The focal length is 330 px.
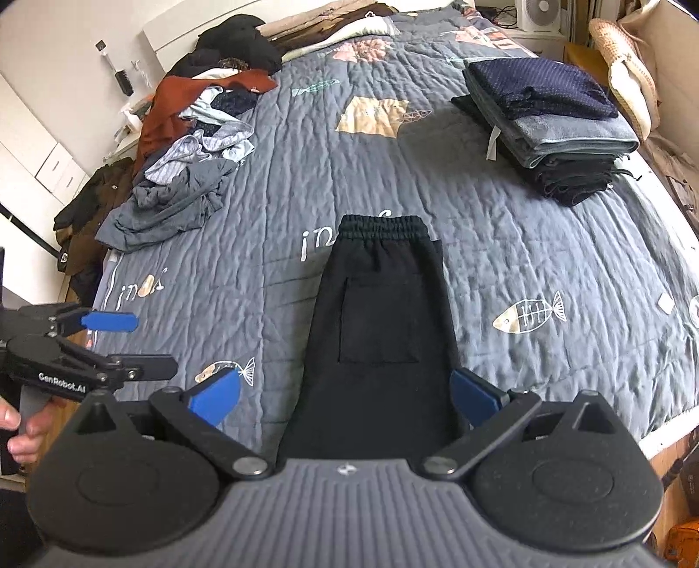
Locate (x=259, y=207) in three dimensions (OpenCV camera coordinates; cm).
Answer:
(-20.8, -20.3, 73.6)

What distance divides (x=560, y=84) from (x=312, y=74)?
0.890 meters

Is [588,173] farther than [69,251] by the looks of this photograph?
No

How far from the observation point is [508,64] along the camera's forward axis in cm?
50.4

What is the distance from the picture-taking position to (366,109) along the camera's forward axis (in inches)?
32.92

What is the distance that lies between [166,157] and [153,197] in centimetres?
19.9

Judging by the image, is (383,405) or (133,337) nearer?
(383,405)

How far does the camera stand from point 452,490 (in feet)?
0.163

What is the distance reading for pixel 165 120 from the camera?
2.861ft

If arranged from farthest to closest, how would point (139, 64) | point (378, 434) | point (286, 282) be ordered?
point (139, 64) → point (286, 282) → point (378, 434)

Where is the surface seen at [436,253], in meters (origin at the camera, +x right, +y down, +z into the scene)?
(0.147, -0.066, 0.522)

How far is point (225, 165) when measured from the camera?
2.642ft

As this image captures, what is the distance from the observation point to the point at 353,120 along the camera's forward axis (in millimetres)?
823

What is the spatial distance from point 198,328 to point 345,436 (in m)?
0.379

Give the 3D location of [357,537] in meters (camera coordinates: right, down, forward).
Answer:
(0.002, 0.038, 0.040)

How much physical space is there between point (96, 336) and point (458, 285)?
91.0 cm

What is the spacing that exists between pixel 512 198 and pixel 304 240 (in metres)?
0.437

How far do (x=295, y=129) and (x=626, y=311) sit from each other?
37.02 inches

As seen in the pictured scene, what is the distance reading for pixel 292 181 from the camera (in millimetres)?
755

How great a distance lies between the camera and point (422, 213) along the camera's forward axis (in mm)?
623

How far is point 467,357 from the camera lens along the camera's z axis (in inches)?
18.86

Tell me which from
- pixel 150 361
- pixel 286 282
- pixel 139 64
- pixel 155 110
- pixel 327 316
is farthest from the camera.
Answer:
pixel 139 64

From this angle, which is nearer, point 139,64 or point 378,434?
point 378,434
